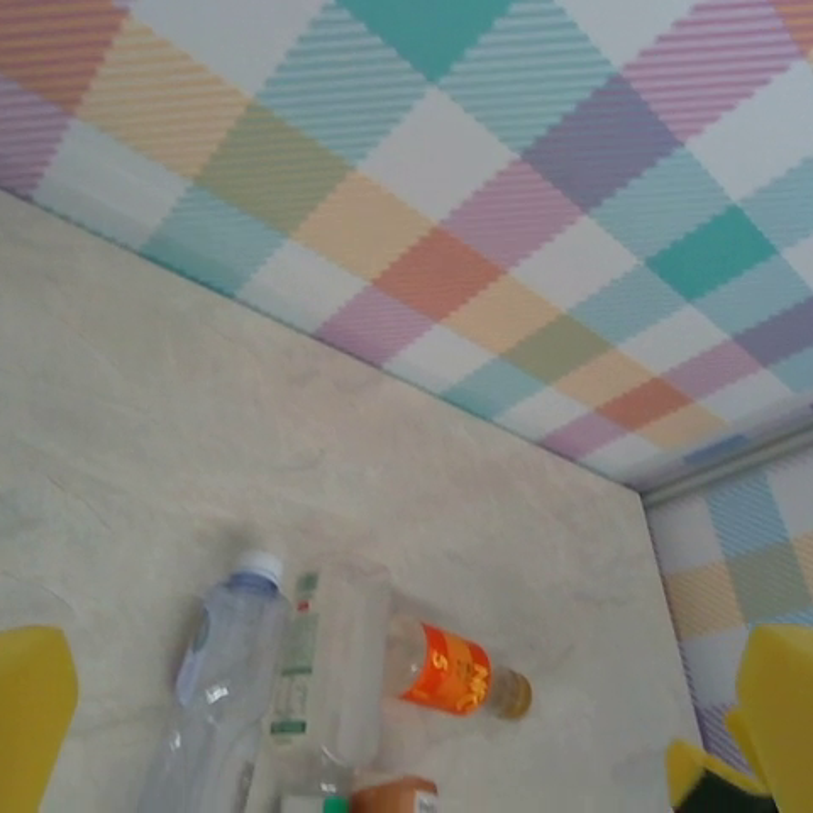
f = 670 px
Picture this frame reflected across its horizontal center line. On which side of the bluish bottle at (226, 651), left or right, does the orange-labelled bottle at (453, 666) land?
Right.
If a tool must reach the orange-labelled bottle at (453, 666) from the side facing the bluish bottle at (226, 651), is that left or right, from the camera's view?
Left.
